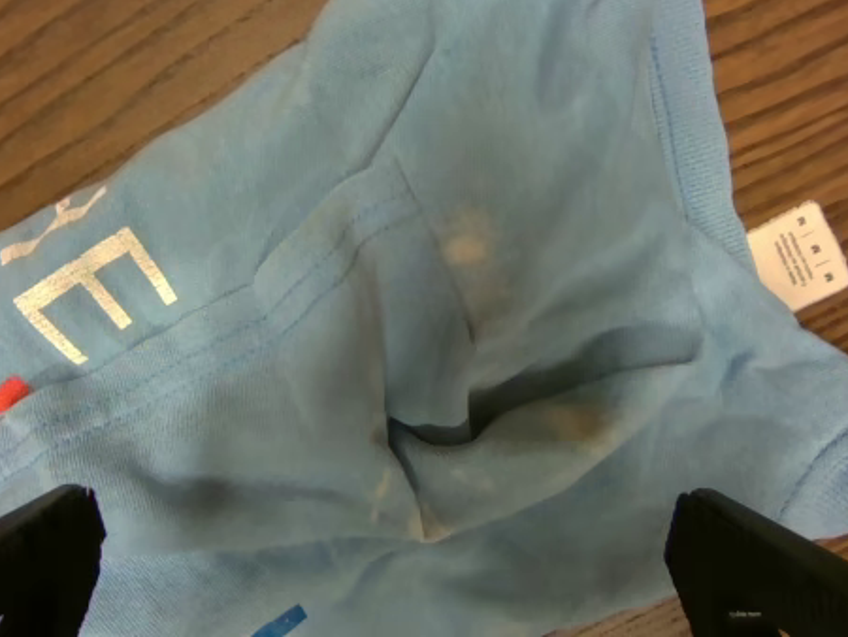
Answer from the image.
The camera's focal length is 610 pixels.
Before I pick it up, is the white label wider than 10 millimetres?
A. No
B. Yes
B.

